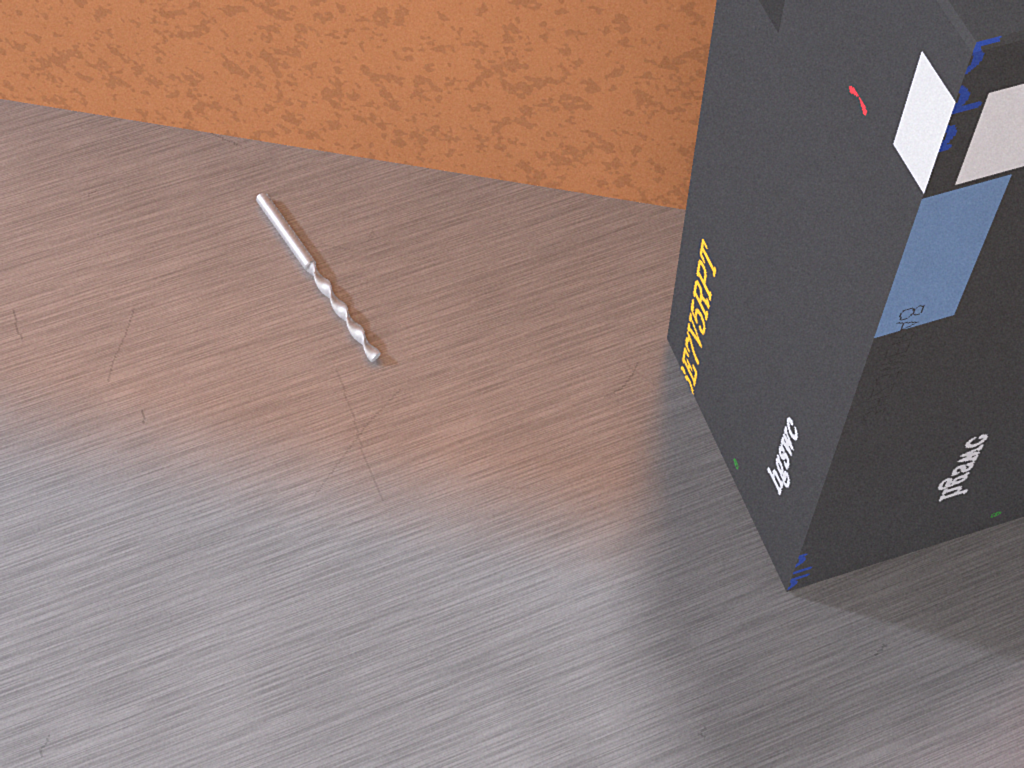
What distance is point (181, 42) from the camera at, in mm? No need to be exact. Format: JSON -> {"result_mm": 358}
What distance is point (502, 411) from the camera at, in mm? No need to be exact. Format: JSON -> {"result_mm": 340}
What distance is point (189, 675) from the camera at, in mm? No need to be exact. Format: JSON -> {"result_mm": 307}
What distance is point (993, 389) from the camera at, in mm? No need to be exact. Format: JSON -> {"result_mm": 269}
